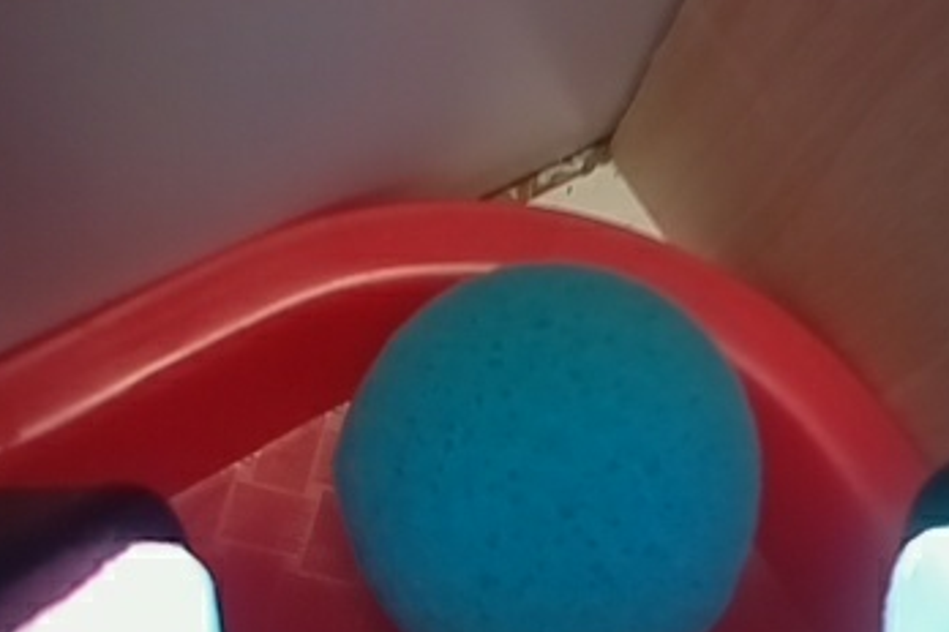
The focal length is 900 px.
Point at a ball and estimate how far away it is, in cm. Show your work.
Position in the image: (552, 453)
Edge pixels: (353, 542), (749, 410)
Span in the image = √((749 - 353)² + (542 - 410)²) = 417 px
True span ≈ 4.1 cm
Distance from the camera = focal length · true span / span in the image = 900 · 4.1 / 417 = 8.8 cm
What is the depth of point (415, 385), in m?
0.09
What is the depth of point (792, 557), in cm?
11.2
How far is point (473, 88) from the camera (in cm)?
10.9
